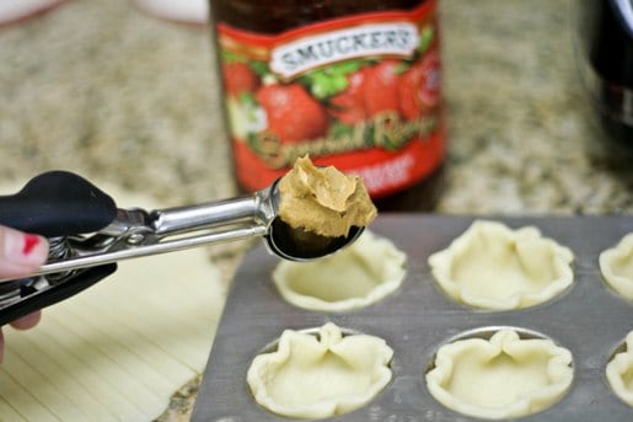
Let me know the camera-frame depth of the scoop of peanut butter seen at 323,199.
0.442 metres
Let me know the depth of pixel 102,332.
0.503 metres
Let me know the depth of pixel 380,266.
0.494 metres
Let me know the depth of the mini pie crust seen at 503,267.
0.503 metres
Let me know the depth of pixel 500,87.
0.666 metres
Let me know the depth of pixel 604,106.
0.521 metres
